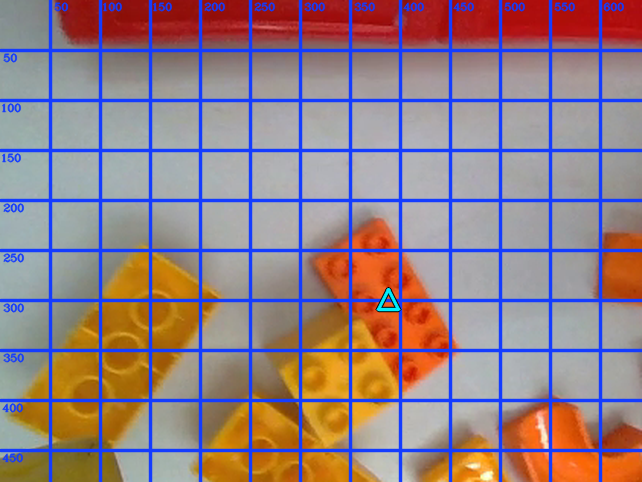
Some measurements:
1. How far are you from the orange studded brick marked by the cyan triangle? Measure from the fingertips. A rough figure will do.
From the fingertips, the distance to the orange studded brick marked by the cyan triangle comes to 138 millimetres.
